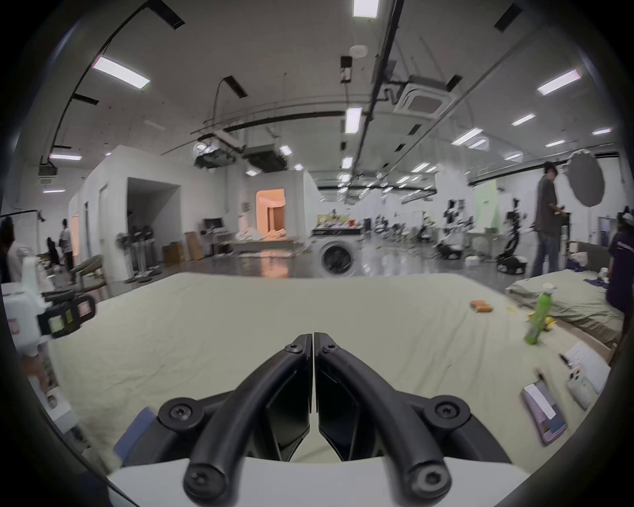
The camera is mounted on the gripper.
depth of the spot at x=354, y=130
Give it in m. around 4.21 metres
Estimate the depth separation of the spot at x=423, y=212 relative to the spot at x=334, y=242. Give it in m. around 5.16 metres
Give the depth of the spot at x=371, y=289 relative to the camera. Give it in m. around 0.86 metres
How far does the camera sit from the spot at x=352, y=348 in m? around 0.44 metres
Judging from the image, how far is the spot at x=371, y=289 from the spot at x=423, y=212 in m? around 8.03 metres
Say whether the spot at x=337, y=199 sits closer to the lens than the spot at x=371, y=354 does. no
Distance of the spot at x=334, y=242 relative to the spot at x=352, y=348 in m? around 1.73 metres
